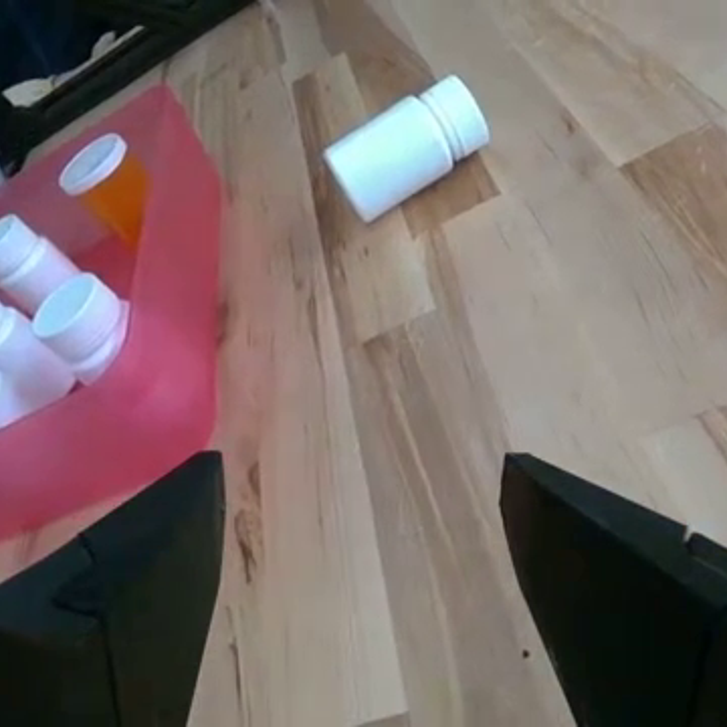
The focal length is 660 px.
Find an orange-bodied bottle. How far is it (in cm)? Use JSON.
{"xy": [104, 180], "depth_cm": 37.2}
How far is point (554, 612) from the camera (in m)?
0.087
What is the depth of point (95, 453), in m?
0.273
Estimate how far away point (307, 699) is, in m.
0.199
